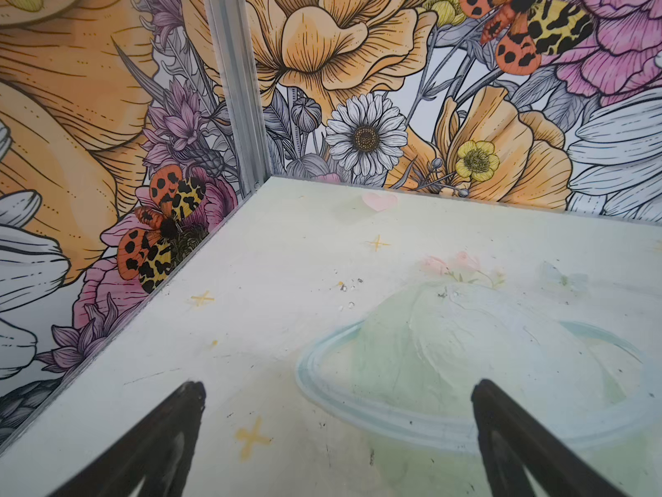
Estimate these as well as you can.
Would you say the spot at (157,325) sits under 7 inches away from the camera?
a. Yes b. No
b. No
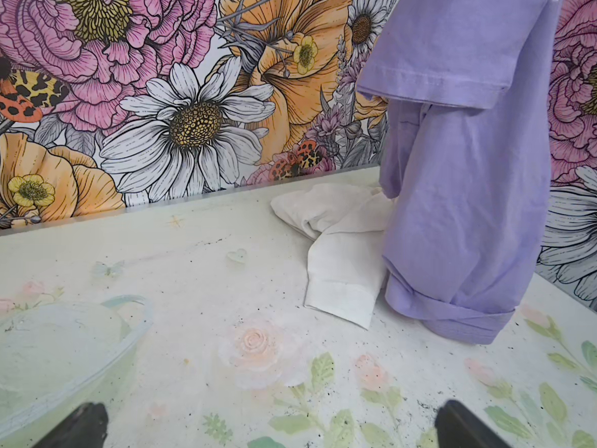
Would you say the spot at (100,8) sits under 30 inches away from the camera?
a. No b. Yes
b. Yes
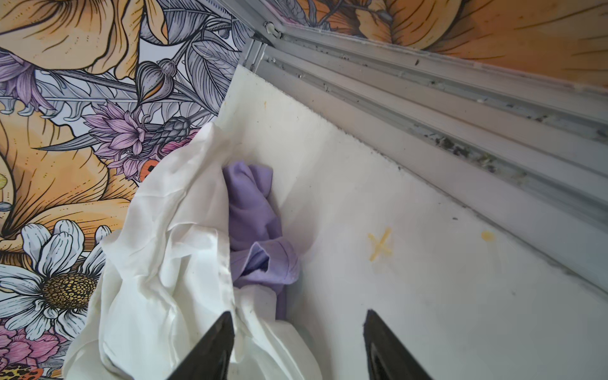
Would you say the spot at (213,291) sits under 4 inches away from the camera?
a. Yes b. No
b. No
